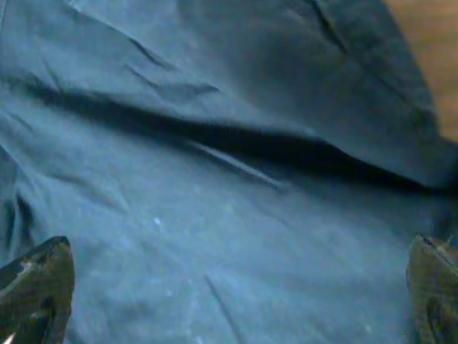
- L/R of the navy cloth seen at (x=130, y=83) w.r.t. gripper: left
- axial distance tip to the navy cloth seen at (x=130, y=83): 17 centimeters
